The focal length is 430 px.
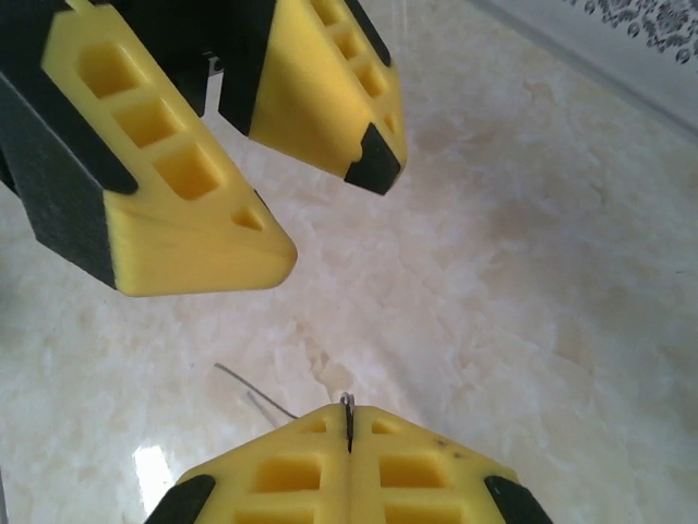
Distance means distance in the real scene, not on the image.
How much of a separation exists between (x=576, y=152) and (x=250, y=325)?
14.66 inches

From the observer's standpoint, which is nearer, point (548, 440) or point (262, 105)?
point (262, 105)

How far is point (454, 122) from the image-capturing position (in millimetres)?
484

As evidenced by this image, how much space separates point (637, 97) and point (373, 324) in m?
0.399

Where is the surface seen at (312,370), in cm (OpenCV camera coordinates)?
(-3.1, 8.8, 36.5)

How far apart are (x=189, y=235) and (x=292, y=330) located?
0.310m

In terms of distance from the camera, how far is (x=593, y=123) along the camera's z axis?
0.457 meters

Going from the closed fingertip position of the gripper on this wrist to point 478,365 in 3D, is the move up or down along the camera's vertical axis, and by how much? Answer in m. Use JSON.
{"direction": "down", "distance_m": 0.045}

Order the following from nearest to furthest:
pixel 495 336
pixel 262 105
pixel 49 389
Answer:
pixel 262 105 → pixel 495 336 → pixel 49 389

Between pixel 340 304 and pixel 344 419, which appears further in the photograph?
pixel 340 304

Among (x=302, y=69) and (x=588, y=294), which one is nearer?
(x=302, y=69)

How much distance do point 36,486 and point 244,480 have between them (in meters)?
0.399

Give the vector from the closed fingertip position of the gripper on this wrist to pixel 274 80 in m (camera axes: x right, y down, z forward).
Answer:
(-0.025, -0.095, 0.043)

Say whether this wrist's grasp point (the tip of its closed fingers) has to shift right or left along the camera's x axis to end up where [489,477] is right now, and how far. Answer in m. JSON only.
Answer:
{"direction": "right", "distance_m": 0.020}

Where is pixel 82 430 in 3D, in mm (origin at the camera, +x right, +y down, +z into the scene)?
(-229, 141, 364)

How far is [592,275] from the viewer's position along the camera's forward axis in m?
0.374

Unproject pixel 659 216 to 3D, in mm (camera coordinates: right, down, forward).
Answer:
(288, -46, 394)

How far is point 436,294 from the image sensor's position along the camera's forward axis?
0.385 meters

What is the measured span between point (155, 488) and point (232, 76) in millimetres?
324

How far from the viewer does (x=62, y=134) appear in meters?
0.071

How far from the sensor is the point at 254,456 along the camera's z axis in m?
0.070

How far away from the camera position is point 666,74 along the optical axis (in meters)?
0.452

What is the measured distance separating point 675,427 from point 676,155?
10.65 inches

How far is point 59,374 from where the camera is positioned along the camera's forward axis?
15.47 inches

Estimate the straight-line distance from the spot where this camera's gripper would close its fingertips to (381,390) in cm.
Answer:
26.5

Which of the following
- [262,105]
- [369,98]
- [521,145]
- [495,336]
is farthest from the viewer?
[521,145]

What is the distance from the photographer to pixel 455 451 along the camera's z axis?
0.071 metres
